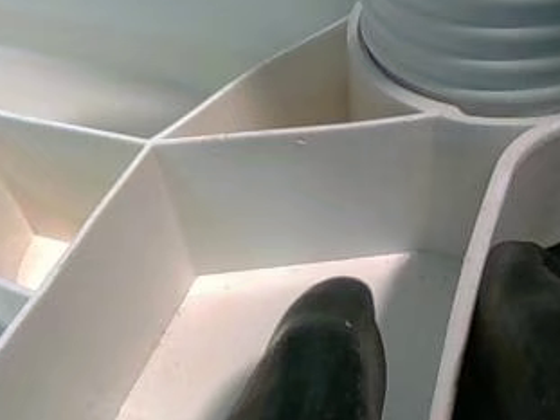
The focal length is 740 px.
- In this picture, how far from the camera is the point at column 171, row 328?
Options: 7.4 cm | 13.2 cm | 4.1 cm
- 13.2 cm
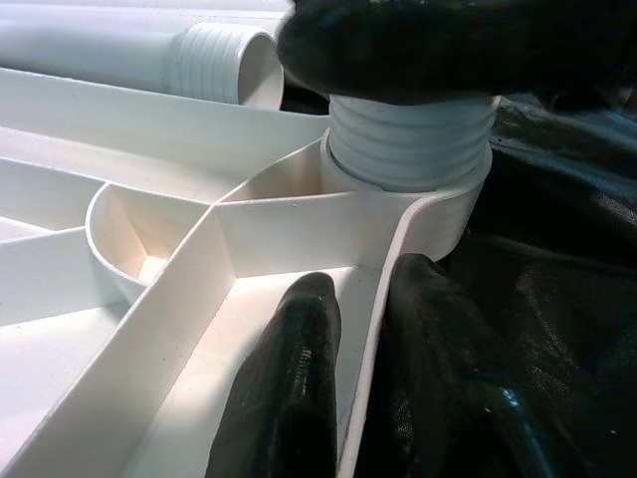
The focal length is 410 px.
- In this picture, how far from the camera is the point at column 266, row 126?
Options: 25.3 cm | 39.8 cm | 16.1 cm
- 16.1 cm
